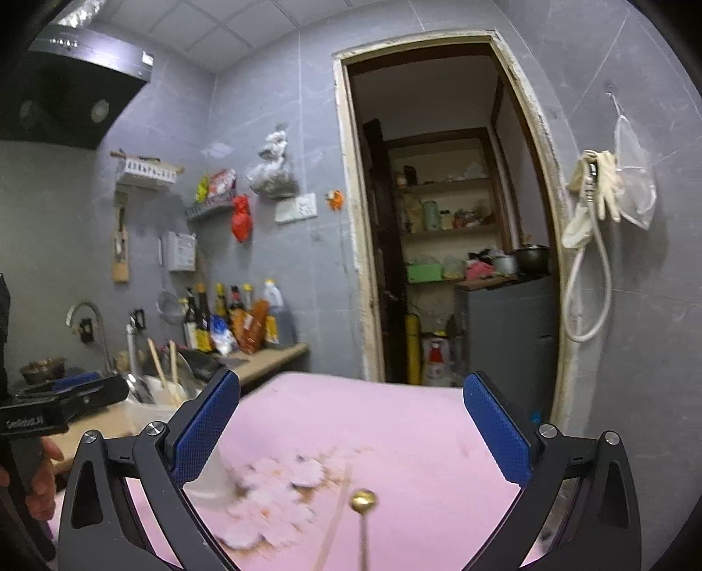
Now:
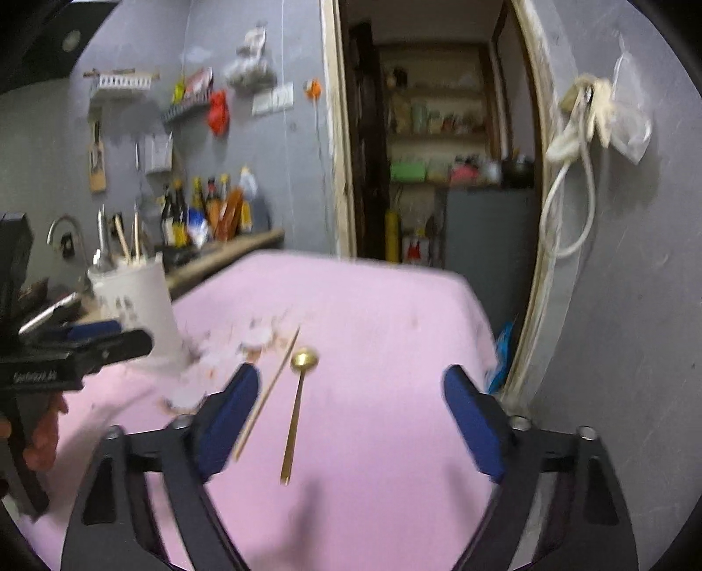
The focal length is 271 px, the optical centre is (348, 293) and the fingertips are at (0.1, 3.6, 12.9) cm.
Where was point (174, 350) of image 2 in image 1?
[220, 485]
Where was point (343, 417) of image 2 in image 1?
[412, 554]
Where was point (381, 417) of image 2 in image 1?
[448, 550]
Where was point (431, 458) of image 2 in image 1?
out of view
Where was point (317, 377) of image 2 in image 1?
[379, 518]
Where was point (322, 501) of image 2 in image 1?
out of view
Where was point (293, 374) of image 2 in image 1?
[353, 516]
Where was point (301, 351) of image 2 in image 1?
[360, 493]
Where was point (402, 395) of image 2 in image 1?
[465, 527]
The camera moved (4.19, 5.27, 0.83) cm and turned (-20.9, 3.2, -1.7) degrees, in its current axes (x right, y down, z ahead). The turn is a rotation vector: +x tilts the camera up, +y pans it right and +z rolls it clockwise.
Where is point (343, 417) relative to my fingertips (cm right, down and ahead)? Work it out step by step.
Match in image 1: (412, 554)
Lens distortion: too large to triangulate
Depth ≈ 20.0 cm
Right of the camera ≈ -0.4 cm
Down from the camera ≈ 9.9 cm
Offset = (right, down, depth) − fingertips = (-0.4, 9.9, 20.0) − (0.1, 3.6, 12.9) = (-0.5, 6.3, 7.1) cm
Would the fingertips close on that exact spot? no
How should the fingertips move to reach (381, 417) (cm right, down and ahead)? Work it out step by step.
Match in image 1: (448, 550)
Lens distortion: too large to triangulate
Depth ≈ 19.7 cm
Right of the camera ≈ 2.6 cm
Down from the camera ≈ 9.8 cm
Offset = (right, down, depth) − fingertips = (2.6, 9.8, 19.7) − (0.1, 3.6, 12.9) = (2.5, 6.2, 6.8) cm
Would the fingertips close on that exact spot? no
